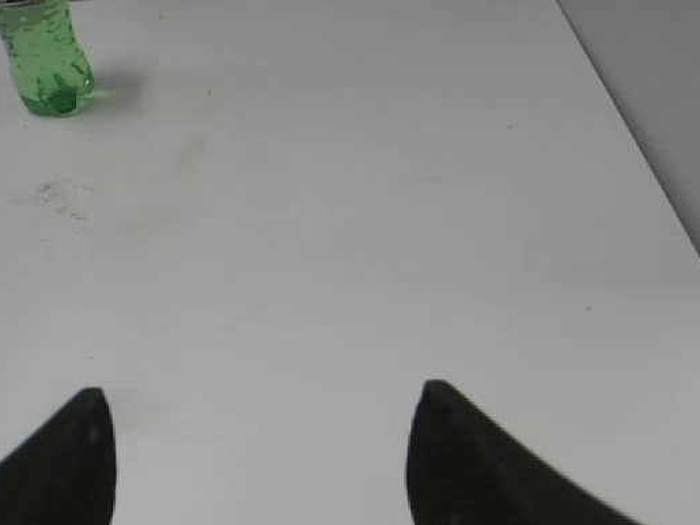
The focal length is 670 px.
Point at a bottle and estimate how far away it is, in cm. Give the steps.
Position in the image: (52, 74)
Endpoints: (10, 62), (76, 41)
Span in pixels = √((76 - 10)² + (62 - 41)²) = 69 px
Physical span ≈ 5.1 cm
Distance from the camera = focal length · physical span / span in pixels = 670 · 5.1 / 69 = 49.5 cm
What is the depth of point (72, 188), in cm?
48.2
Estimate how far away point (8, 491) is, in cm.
8.3
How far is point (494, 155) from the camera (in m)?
0.49
